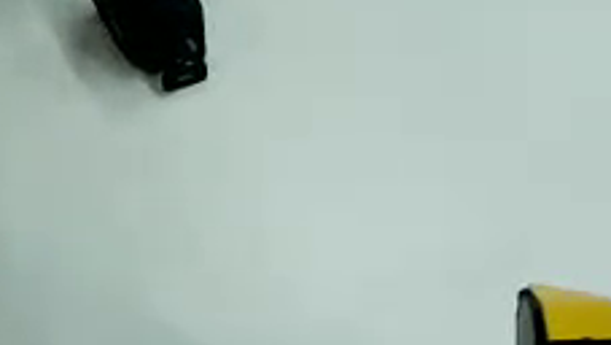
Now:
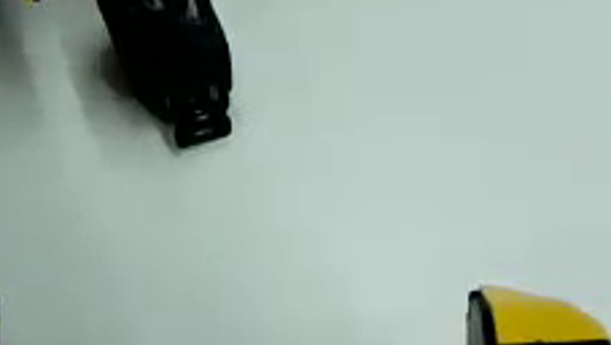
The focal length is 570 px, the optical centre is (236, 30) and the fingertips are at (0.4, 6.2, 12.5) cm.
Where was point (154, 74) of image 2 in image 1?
[139, 35]
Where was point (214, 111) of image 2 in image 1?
[194, 60]
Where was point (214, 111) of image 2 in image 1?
[194, 60]
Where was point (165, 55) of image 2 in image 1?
[147, 19]
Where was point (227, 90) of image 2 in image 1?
[202, 44]
